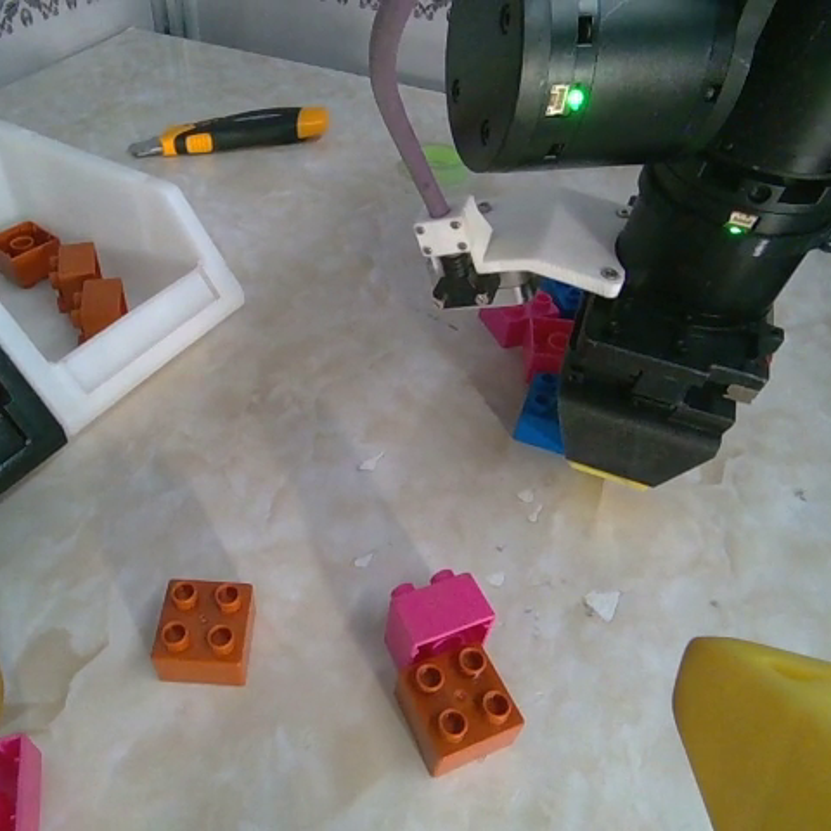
Question: A scan reads the image's pixels row by row starting from the bottom. Which does it reach first, the orange-brown lego at 206,624 or the orange lego at 21,251?
A: the orange lego B: the orange-brown lego
Answer: B: the orange-brown lego

Question: If this photo were rotated a quarter turn clockwise, which part would the orange-brown lego at 206,624 end up in, bottom or top?
A: top B: bottom
Answer: A: top

Question: Would the orange-brown lego at 206,624 need a longer hook than the orange lego at 21,251 to pull it in to the camera?
A: no B: yes
Answer: A: no

Question: In the image, which direction should the pink brick at 440,615 be nudged to increase its distance from the orange lego at 21,251, left or right?
A: right B: left
Answer: A: right

Question: A pointer held at the pink brick at 440,615 should indicate the orange lego at 21,251. Which way in the image does it aim horizontally, right or left?
A: left B: right
Answer: A: left

Question: With a depth crop keeping only points farther than some threshold, which of the orange lego at 21,251 or the pink brick at 440,615 could be kept while the other is removed?
A: the pink brick B: the orange lego
Answer: B: the orange lego

